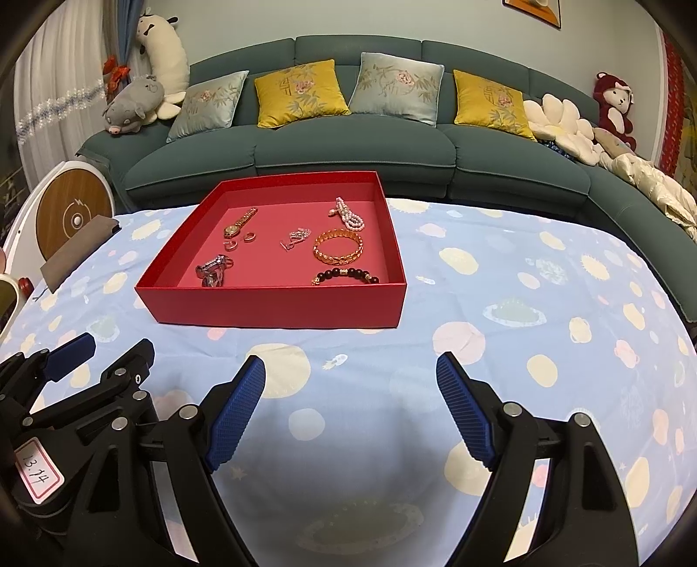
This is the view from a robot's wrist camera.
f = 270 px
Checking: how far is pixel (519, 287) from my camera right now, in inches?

Around 10.0 inches.

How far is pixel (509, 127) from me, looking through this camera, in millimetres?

Around 928 millimetres.

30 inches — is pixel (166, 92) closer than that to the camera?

No.

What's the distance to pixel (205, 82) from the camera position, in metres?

Around 1.014 metres.

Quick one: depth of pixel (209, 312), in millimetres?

Around 207 millimetres.

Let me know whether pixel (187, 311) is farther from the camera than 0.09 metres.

Yes.

